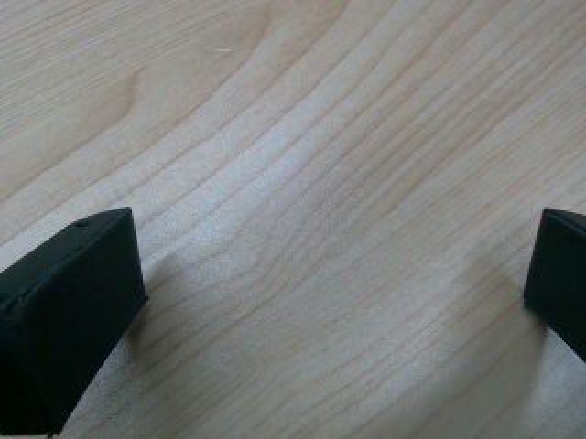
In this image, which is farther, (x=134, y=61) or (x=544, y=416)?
(x=134, y=61)

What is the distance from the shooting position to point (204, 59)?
5.08 inches

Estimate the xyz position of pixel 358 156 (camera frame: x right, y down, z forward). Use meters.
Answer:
(0.019, -0.018, 0.113)

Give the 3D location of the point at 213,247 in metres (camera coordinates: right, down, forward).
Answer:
(-0.021, 0.007, 0.103)

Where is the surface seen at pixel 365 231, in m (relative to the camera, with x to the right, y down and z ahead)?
(0.019, 0.003, 0.104)

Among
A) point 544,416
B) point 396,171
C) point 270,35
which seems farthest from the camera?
point 270,35

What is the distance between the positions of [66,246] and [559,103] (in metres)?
0.137

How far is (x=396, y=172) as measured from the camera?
11.1 cm

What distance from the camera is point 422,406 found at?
87 mm

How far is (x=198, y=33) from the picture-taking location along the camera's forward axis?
13.4 cm

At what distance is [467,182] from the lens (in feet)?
0.360

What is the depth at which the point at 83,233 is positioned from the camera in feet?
0.232

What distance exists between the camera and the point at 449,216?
105mm

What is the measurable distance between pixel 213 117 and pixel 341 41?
0.166 feet

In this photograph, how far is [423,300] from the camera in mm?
97

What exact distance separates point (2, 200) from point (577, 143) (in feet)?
0.539

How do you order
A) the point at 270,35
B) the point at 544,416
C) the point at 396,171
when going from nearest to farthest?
the point at 544,416 → the point at 396,171 → the point at 270,35

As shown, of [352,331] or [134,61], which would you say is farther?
[134,61]

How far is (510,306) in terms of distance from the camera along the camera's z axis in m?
0.096

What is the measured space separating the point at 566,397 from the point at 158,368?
93mm

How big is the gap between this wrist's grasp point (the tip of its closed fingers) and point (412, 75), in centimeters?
6.0

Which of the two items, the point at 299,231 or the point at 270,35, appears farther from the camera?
the point at 270,35

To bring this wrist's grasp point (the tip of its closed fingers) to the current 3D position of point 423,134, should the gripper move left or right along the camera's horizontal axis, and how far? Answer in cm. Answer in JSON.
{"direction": "right", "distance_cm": 2.7}

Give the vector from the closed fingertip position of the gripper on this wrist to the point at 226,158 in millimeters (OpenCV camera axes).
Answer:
(-31, -25, 1)

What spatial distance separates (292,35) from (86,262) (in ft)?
0.332

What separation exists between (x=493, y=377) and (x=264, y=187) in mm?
73

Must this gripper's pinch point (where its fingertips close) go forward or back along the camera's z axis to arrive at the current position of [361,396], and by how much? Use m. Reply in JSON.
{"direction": "back", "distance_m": 0.025}
